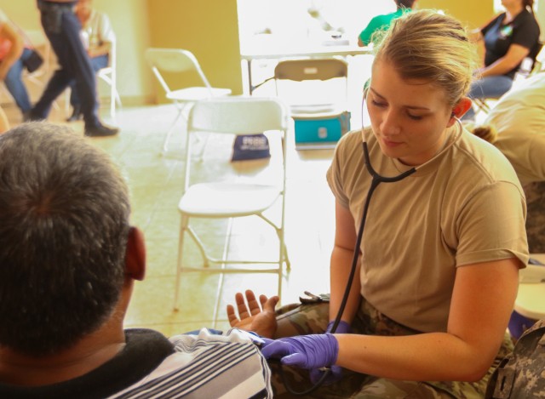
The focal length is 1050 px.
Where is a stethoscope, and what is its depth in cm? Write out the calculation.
Location: (361, 228)
Opposite edges: (295, 394), (453, 113)
Apparent size = sqrt((453 - 295)^2 + (394 - 113)^2) = 322 px
Actual size: about 58.4 cm
Depth = focal length * actual size / apparent size = 1050 * 58.4 / 322 = 190.4 cm
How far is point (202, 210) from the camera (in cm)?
280.0
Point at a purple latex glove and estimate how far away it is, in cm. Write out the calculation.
Location: (304, 350)
Opposite edges: (261, 350), (338, 350)
Apparent size = 338 - 261 = 77 px
Actual size: about 13.0 cm
Depth = focal length * actual size / apparent size = 1050 * 13.0 / 77 = 177.3 cm
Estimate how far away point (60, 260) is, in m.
1.396
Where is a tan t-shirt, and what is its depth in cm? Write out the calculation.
Location: (429, 222)
Opposite edges: (361, 268), (513, 171)
Apparent size = sqrt((513 - 361)^2 + (268 - 171)^2) = 180 px
Actual size: about 31.8 cm
Depth = focal length * actual size / apparent size = 1050 * 31.8 / 180 = 185.5 cm
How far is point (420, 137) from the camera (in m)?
1.827
